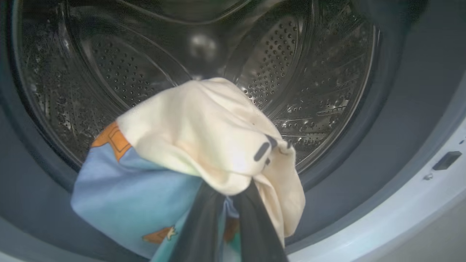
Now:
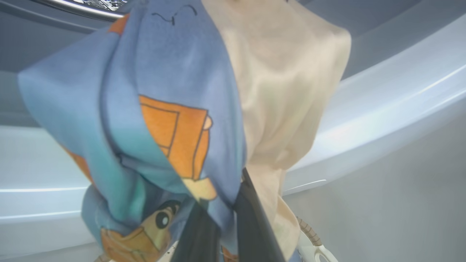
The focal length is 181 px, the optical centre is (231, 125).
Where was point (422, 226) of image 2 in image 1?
out of view
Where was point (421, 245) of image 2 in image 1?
out of view
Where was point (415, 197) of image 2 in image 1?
out of view
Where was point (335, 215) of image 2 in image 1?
out of view
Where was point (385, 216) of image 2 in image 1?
out of view
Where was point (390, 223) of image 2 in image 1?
out of view
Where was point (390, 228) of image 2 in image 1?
out of view
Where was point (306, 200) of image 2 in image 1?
out of view
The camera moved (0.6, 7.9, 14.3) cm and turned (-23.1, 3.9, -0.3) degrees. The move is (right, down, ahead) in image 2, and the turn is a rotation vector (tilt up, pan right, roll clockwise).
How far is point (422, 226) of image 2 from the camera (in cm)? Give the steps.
In image 1: out of view, so can't triangulate
Depth by eye ≈ 41.2 cm
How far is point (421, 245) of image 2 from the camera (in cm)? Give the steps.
In image 1: out of view, so can't triangulate
Depth by eye ≈ 38.6 cm
